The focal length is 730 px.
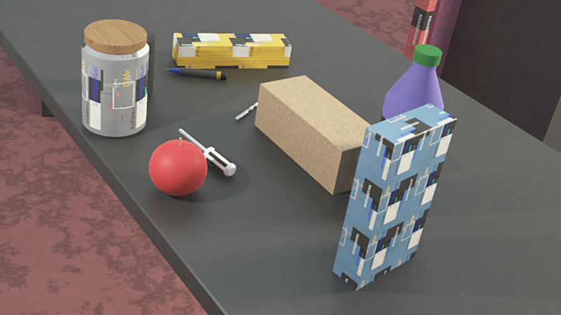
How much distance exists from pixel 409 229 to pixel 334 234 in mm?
98

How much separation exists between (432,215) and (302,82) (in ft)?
0.848

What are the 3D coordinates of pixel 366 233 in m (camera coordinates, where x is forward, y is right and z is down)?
(0.734, 0.086, 0.076)

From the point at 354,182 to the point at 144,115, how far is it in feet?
1.175

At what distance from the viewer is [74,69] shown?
1.094 meters

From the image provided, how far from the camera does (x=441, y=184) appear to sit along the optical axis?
38.03 inches

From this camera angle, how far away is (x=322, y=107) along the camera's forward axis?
0.961m

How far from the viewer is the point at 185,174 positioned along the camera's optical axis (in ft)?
2.723

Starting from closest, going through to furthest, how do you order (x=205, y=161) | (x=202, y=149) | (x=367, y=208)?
1. (x=367, y=208)
2. (x=205, y=161)
3. (x=202, y=149)

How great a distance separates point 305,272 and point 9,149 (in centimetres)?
191.0

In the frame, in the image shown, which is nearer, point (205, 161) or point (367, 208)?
point (367, 208)

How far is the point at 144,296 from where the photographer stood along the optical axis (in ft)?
6.446

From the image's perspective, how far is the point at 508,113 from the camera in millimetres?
2382

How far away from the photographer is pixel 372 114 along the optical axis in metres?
1.104

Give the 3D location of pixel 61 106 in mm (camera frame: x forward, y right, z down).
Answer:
(999, -298, -70)

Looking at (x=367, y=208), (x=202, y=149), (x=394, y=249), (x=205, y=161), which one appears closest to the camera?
(x=367, y=208)

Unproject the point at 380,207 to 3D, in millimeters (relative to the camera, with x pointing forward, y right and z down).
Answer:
(714, 97, 48)

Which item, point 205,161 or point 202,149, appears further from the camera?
point 202,149

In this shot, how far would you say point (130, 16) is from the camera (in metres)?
1.283

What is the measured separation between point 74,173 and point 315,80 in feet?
4.673

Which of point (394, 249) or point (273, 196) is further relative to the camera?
point (273, 196)

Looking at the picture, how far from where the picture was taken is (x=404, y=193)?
0.734 meters

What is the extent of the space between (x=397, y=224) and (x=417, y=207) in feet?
0.103
